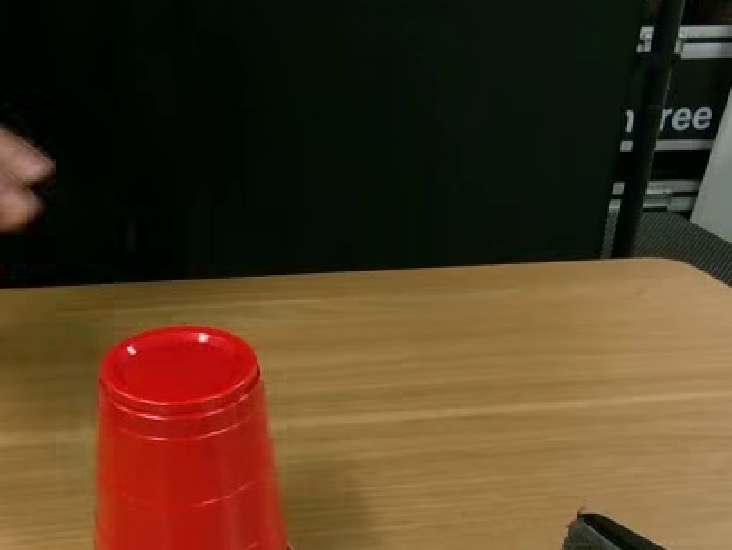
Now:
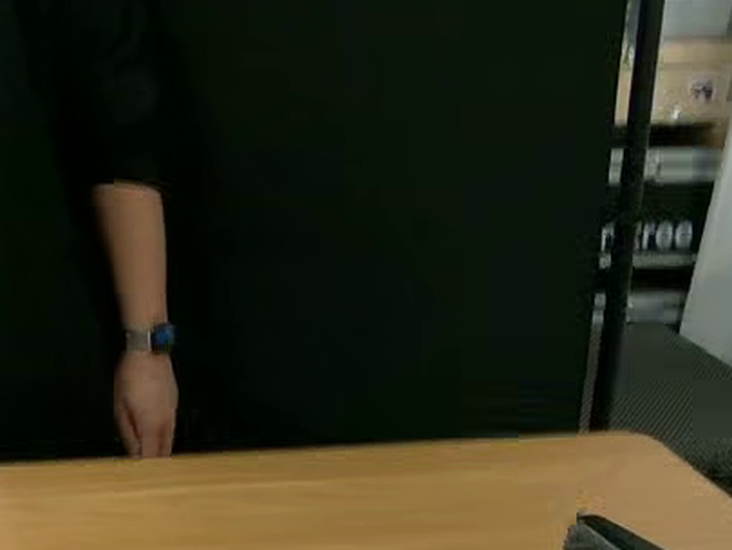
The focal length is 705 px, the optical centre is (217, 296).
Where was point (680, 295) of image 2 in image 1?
[694, 183]
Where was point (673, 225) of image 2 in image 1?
[691, 108]
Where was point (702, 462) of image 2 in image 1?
hidden
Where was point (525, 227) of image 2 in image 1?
[549, 48]
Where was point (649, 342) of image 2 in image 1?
[660, 226]
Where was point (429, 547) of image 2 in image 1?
[442, 353]
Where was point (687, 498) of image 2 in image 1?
[718, 311]
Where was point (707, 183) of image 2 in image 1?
out of view
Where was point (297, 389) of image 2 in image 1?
[299, 230]
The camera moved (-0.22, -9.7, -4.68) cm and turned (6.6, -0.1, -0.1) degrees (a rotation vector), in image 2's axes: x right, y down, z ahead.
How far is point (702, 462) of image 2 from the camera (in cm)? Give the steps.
Same point in image 1: hidden, so can't triangulate
Estimated depth ≈ 143.6 cm
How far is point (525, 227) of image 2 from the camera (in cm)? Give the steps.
Same point in image 1: (549, 48)
Lens distortion: small
With the camera's turn undone = (549, 48) rotated by (-6.6, 0.1, 0.1) degrees = (540, 136)
Disparity in y = 136 − 227 = -91 px
Pixels from centre = 136 − 296 = -160 px
Depth = (focal length × move down − pixels from centre × move ahead) ÷ disparity = (705 × (-9.7) − (-160) × (-4.68)) ÷ (-91) = (-6838.5 − 748.8) ÷ (-91) = -7587.3 ÷ (-91) = 83.4 cm
